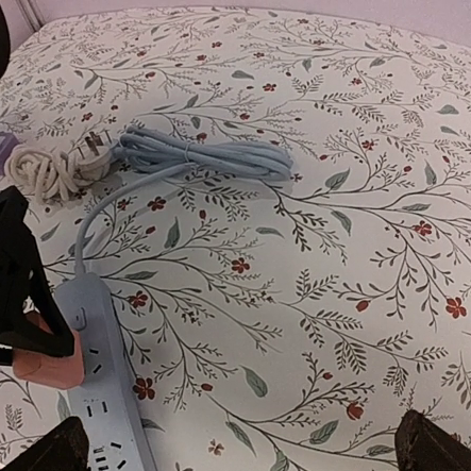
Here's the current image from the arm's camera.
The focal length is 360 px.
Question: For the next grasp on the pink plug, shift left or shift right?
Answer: left

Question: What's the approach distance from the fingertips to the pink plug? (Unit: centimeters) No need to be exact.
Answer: 9 centimeters

